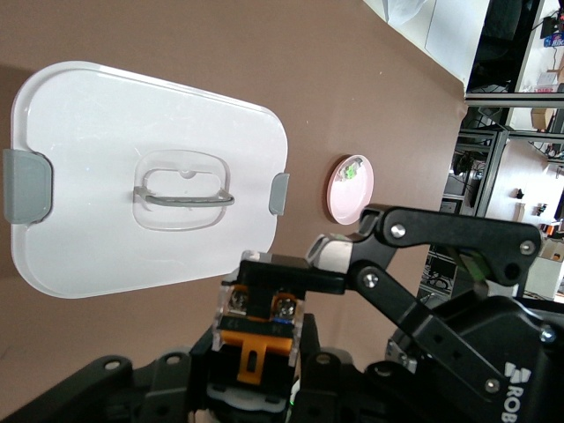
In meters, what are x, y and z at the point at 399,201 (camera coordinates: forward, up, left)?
(1.132, 0.046, -0.381)

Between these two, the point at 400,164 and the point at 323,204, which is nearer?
the point at 323,204

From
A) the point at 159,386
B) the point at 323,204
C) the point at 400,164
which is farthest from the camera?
the point at 400,164

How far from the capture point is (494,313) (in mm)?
123

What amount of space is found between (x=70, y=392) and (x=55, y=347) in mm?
505

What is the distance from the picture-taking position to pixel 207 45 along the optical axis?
54.6cm

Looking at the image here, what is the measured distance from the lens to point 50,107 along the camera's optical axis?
298 millimetres

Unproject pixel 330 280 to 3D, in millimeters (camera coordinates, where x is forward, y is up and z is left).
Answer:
(122, -23, -16)

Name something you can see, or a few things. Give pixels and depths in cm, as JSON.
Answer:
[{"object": "orange switch", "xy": [258, 338], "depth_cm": 11.2}]

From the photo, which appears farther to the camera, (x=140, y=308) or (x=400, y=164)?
(x=400, y=164)

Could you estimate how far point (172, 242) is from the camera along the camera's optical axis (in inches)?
16.38

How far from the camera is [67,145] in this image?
314 mm

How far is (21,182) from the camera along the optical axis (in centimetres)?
29.6

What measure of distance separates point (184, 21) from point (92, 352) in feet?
1.754

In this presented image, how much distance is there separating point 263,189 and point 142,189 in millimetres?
176

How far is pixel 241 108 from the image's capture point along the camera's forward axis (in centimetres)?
43.6

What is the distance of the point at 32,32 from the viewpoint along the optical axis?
0.396 metres

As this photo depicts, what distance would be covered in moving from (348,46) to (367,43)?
7.3cm
